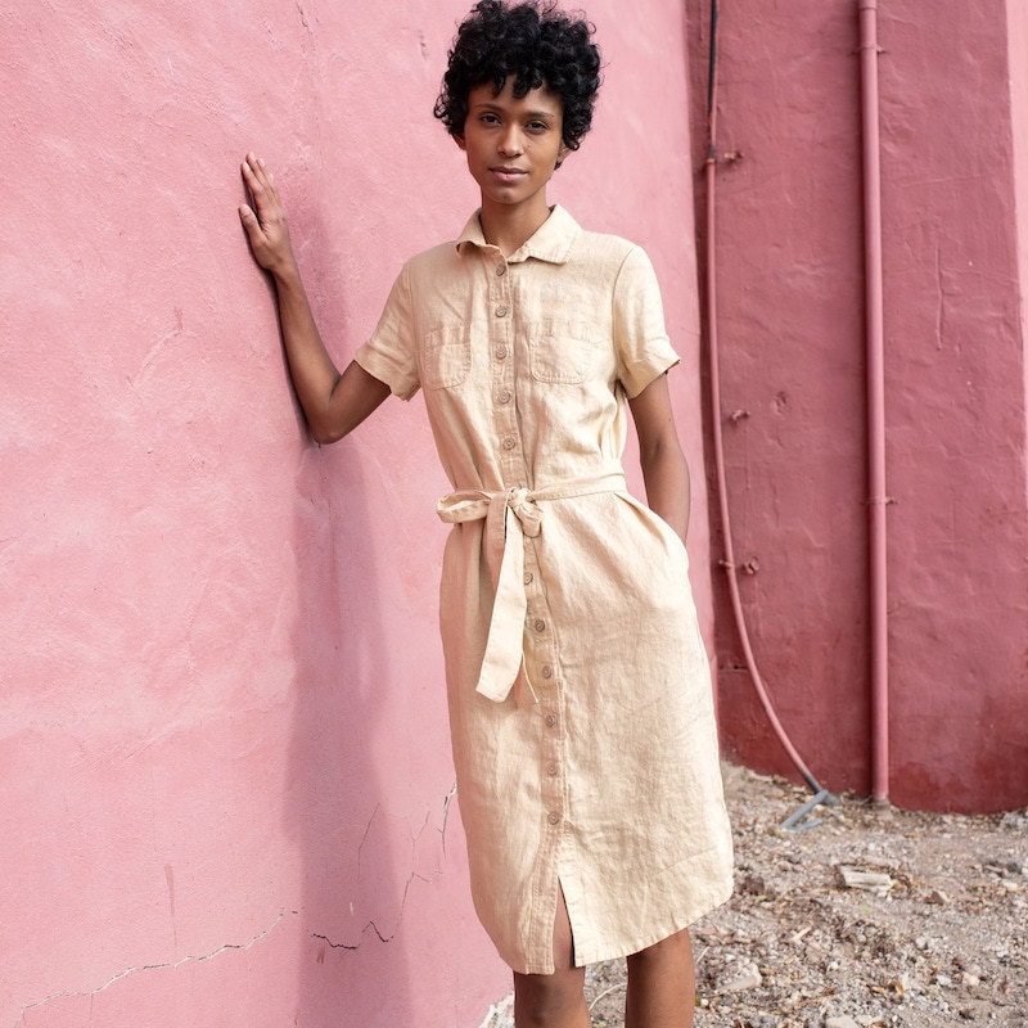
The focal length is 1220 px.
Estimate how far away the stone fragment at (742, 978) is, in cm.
295.9
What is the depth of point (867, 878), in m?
3.494
